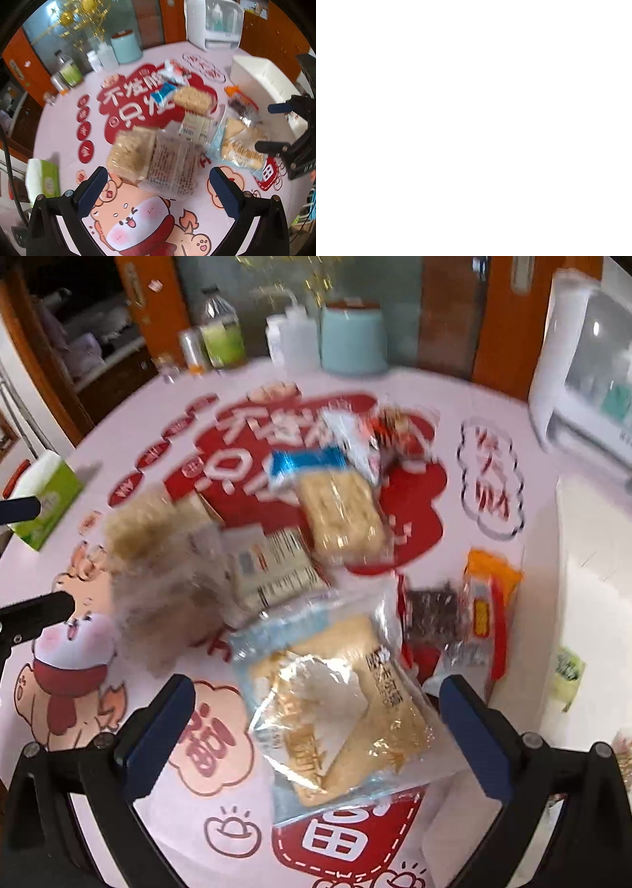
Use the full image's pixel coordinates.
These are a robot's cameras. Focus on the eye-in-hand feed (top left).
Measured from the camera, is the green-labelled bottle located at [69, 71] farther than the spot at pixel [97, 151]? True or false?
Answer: true
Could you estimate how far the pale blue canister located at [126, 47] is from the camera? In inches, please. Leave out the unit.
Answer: 14.3
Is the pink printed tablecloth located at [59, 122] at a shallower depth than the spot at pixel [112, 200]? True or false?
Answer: false
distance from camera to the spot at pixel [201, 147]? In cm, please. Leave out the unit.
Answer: 21.4
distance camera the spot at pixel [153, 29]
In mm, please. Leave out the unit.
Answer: 429
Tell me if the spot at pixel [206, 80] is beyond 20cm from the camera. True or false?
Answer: true
